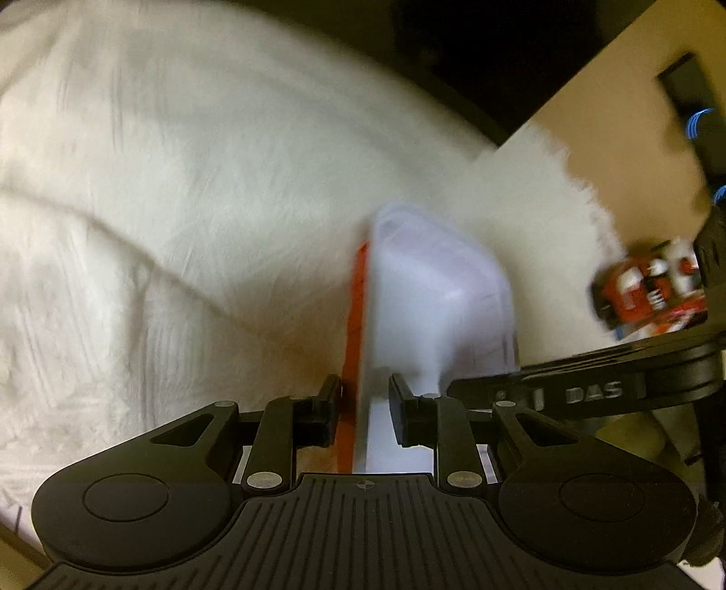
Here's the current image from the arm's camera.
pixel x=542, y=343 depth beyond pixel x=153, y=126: 19 cm
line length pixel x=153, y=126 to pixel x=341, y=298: 16 cm
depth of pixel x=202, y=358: 16 cm
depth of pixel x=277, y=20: 21 cm
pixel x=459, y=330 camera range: 21 cm
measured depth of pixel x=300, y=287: 19 cm
